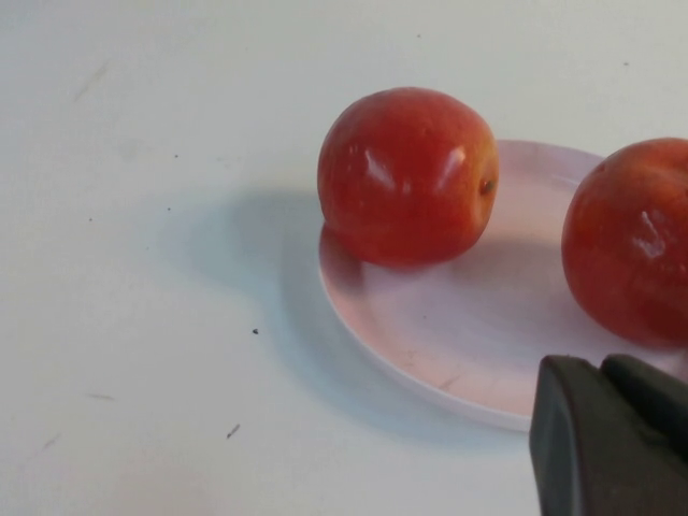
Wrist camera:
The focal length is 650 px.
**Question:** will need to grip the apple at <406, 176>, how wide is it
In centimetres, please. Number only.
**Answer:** 7.8

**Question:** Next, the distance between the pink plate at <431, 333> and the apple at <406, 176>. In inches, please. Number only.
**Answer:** 2.7

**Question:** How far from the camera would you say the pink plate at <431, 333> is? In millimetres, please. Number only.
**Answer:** 275

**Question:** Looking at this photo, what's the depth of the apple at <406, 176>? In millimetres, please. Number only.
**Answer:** 250

